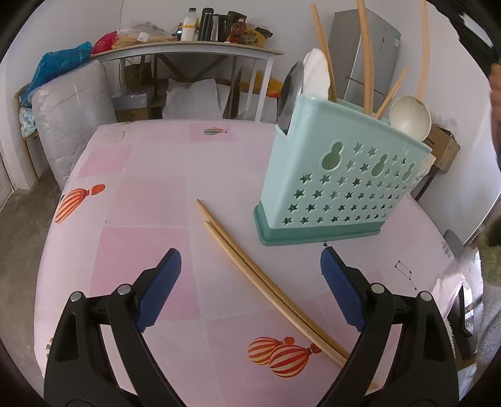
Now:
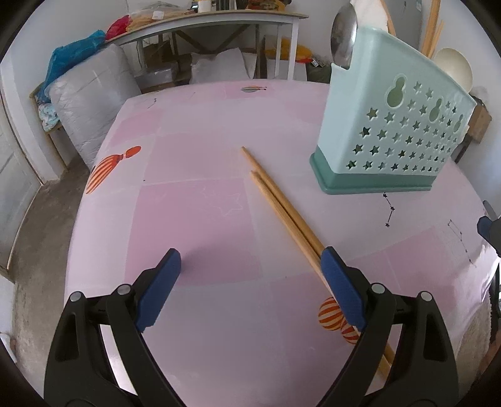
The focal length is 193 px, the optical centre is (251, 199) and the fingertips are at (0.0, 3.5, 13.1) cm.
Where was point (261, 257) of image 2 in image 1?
[199, 300]
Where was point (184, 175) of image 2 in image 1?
[140, 220]
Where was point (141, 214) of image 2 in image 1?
[101, 252]
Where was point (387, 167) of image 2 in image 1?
[326, 220]
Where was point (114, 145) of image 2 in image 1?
[82, 178]
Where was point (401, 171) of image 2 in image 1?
[343, 222]
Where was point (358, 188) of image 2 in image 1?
[296, 239]
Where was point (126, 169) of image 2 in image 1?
[90, 207]
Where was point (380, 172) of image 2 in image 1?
[319, 225]
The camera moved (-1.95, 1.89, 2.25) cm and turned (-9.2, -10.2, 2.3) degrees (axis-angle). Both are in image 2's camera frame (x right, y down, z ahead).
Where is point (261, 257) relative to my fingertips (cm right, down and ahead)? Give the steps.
Match in image 1: (199, 300)
Lens distortion: too large to triangulate
Depth by eye ≈ 12.7 cm
Right of the camera = (x - centre x) · depth / focal length = (261 - 251) · 12.7 / 193 = 0.7 cm
Down from the camera = (y - centre y) · depth / focal length = (257 - 199) · 12.7 / 193 = 3.8 cm
Offset = (right, down, depth) - fingertips = (0.7, 3.8, 12.7) - (0.0, 3.5, 13.1) = (0.7, 0.3, -0.4) cm
Would the fingertips close on that exact spot? yes
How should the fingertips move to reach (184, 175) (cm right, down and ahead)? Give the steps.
Match in image 1: (140, 220)
Lens distortion: too large to triangulate
Depth by eye ≈ 17.7 cm
Right of the camera ≈ -6.5 cm
Down from the camera ≈ -2.4 cm
Offset = (right, down, depth) - fingertips = (-6.5, -2.4, 17.7) - (0.0, 3.5, 13.1) = (-6.5, -5.9, 4.6) cm
Would the fingertips close on that exact spot? no
